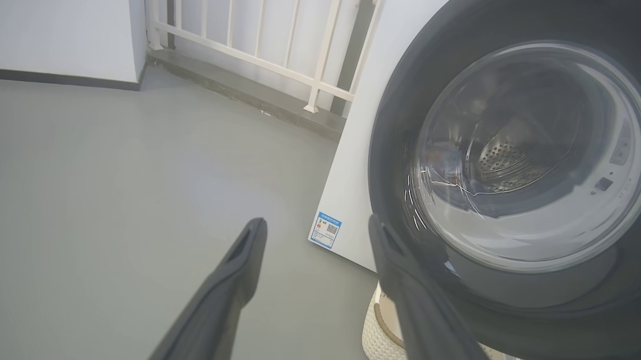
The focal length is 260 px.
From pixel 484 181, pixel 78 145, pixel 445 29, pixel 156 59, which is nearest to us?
pixel 445 29

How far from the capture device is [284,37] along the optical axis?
122.3 centimetres

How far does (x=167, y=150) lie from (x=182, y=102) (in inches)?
16.98

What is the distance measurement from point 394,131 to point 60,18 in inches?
55.25

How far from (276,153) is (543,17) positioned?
2.835 ft

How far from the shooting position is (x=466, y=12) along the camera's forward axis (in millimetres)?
369

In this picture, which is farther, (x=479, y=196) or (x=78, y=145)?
(x=78, y=145)

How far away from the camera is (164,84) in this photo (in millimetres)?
1303

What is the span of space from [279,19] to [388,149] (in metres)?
1.03

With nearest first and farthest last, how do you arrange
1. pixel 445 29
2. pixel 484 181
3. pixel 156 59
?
pixel 445 29 < pixel 484 181 < pixel 156 59

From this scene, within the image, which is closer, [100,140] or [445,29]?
[445,29]

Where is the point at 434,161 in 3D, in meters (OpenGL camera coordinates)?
(0.239, 0.039, -0.534)

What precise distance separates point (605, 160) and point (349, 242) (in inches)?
21.05

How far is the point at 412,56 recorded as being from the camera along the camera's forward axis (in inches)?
16.31

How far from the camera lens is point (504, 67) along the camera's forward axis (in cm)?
41.7

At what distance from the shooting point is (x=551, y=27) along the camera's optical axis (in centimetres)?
35.6

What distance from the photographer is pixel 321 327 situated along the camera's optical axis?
51.9 centimetres

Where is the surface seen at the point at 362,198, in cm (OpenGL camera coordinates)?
(10.1, -4.4, -61.1)

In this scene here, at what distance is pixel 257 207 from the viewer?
0.76 m

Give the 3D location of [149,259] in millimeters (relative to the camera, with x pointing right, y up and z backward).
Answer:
(-353, -164, -529)

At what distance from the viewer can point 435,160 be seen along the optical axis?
1.747 ft

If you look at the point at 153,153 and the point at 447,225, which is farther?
the point at 153,153

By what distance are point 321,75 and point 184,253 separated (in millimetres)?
977
